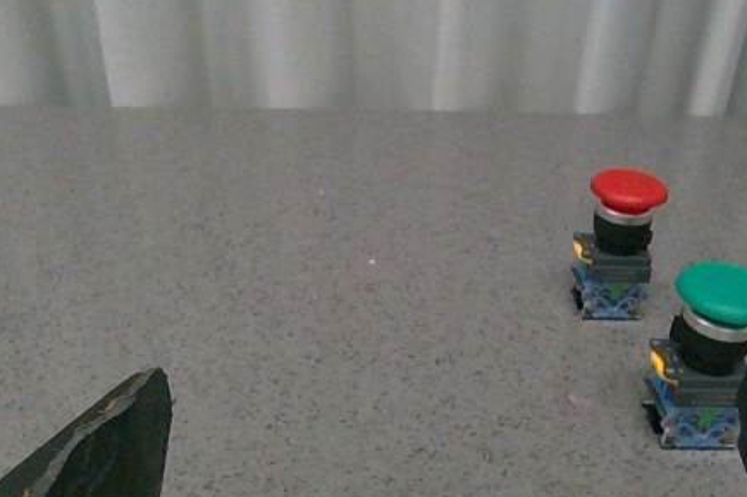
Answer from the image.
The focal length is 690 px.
**What lateral offset do the fingertips have to make up to be aligned with the green button at column 730, row 294?
(1) 12.8 cm right
(2) 12.8 cm left**
(1) 12.8 cm right

**Would the green button at column 730, row 294 remain out ahead of the end effector after it moves 21 cm forward?
(1) No
(2) Yes**
(1) No

